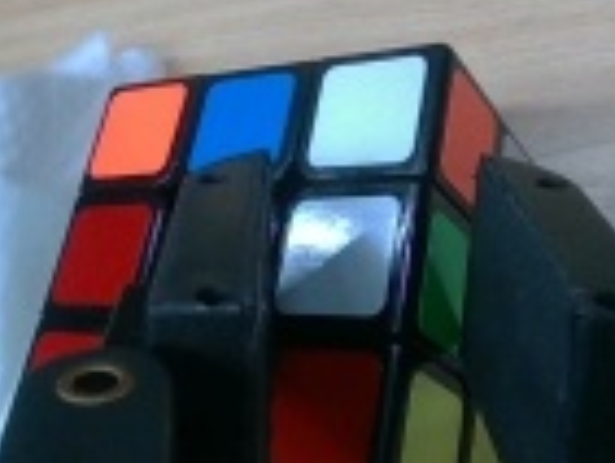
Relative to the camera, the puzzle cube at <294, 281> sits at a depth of 0.100 m.
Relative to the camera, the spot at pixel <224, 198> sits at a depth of 0.091 m.
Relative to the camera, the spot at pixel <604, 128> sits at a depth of 0.161 m.
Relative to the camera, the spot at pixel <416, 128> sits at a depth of 0.108 m.
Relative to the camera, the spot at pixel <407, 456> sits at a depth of 0.091 m.
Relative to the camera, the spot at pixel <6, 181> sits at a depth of 0.161 m.
